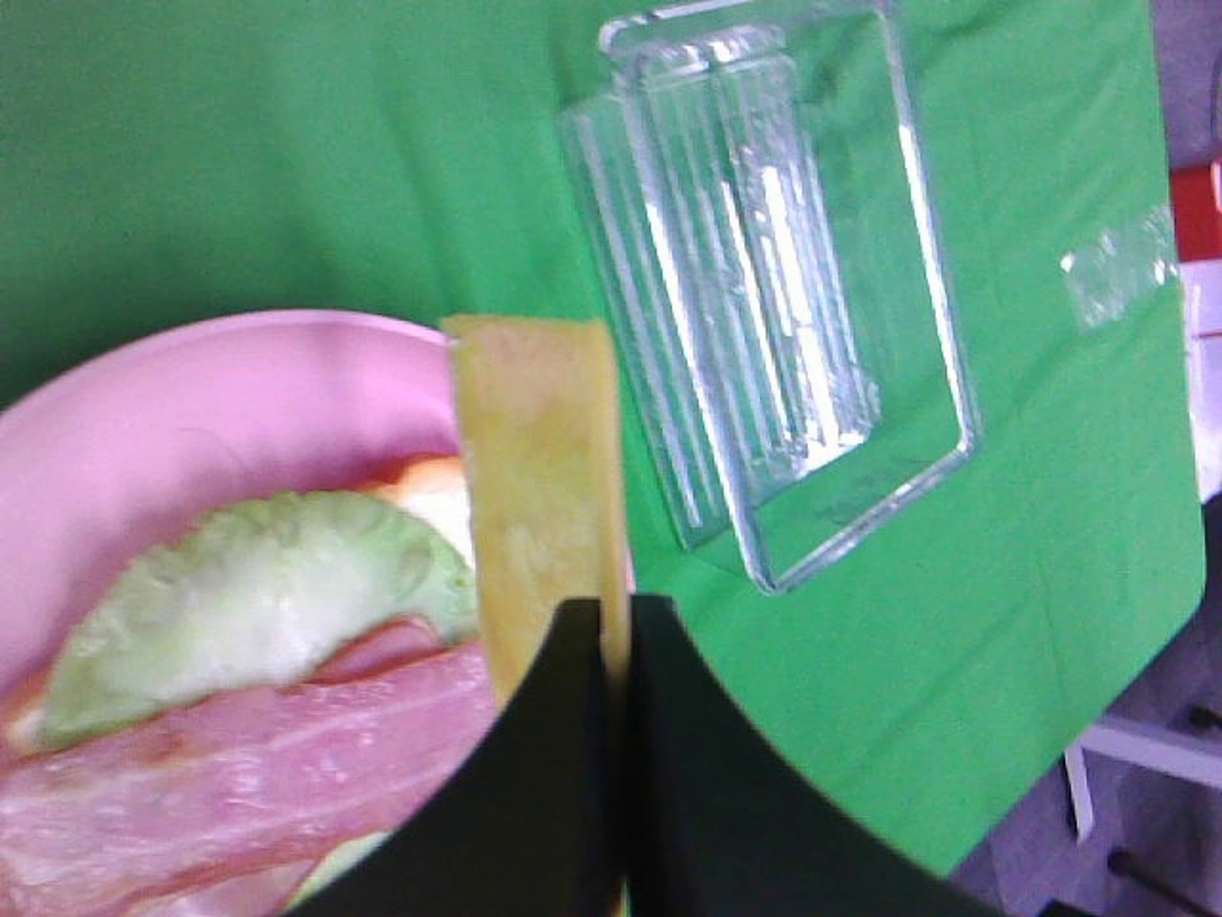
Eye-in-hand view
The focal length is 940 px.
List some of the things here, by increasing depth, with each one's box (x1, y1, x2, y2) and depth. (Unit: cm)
bacon strip: [0, 644, 495, 917], 22.9 cm
pink bowl: [0, 309, 458, 695], 23.2 cm
bacon strip: [307, 617, 445, 684], 25.3 cm
clear plastic container: [563, 0, 980, 592], 37.1 cm

